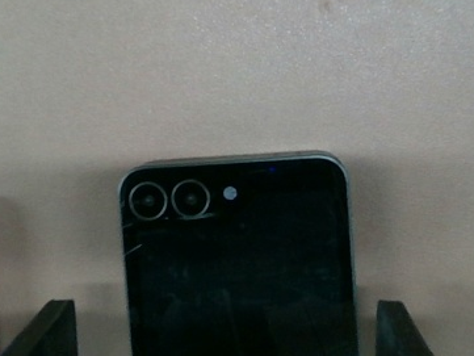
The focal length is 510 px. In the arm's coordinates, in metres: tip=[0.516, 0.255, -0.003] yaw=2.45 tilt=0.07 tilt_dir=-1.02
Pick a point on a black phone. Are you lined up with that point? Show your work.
Black phone: pixel (238, 242)
Where the gripper would land: (226, 312)
Gap right in the picture ≈ 0.005 m
Gap up in the picture ≈ 0.025 m
Picture right, in the arm's axes = (cos(yaw), sin(yaw)) = (cos(2.45), sin(2.45)) = (-0.770, 0.638)
Picture up, in the arm's axes = (-sin(yaw), cos(yaw)) = (-0.638, -0.770)
Move = gap right * picture right + gap up * picture up = 0.005 * (-0.770, 0.638) + 0.025 * (-0.638, -0.770) = (-0.020, -0.016) m
Target = tip + move = (0.516, 0.255) + (-0.020, -0.016) = (0.496, 0.239) m
Distance to move = sqrt((-0.020)^2 + (-0.016)^2) = 0.026 m
Lined up (within 0.02 m)? 0.026 >= 0.02, so no
